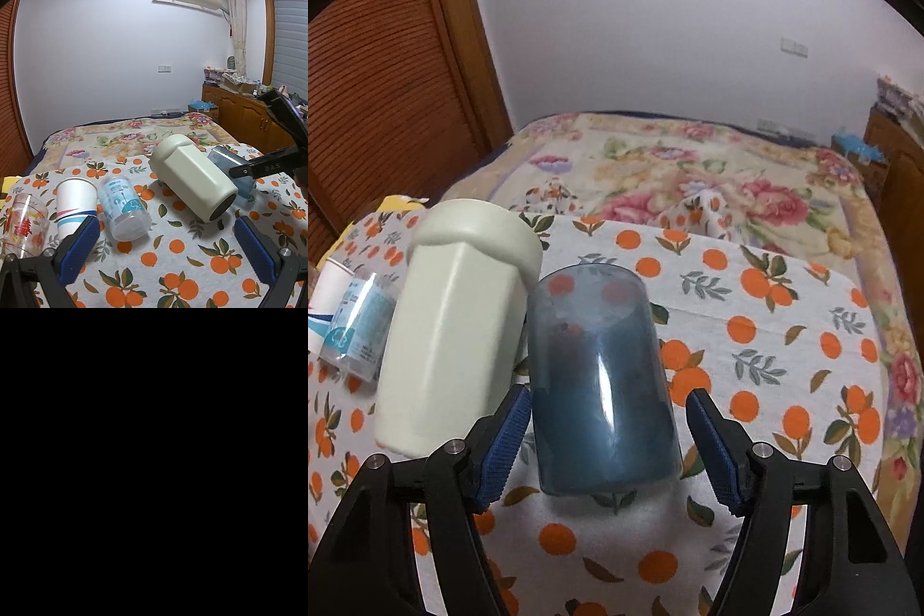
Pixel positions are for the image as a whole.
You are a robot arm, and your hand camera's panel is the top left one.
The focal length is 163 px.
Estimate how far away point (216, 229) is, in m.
0.228
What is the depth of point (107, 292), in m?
0.142
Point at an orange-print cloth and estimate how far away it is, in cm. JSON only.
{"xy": [169, 259], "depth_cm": 18.7}
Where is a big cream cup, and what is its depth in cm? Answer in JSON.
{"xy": [193, 180], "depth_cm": 22.0}
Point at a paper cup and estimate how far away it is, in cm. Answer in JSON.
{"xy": [75, 203], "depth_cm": 17.8}
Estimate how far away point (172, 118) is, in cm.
138.4
